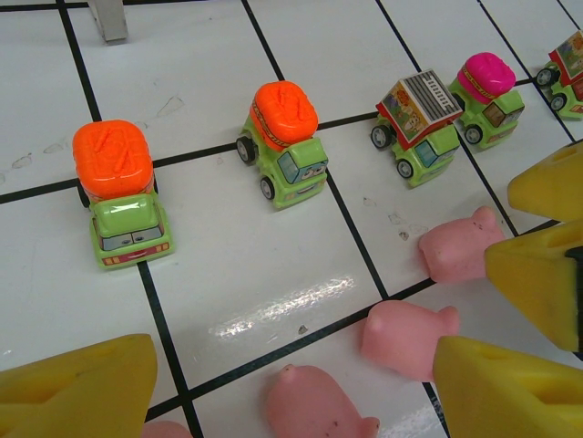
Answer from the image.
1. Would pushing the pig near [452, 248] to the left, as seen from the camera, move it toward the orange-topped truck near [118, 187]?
Yes.
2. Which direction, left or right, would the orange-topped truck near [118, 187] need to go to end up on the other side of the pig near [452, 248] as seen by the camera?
Right.
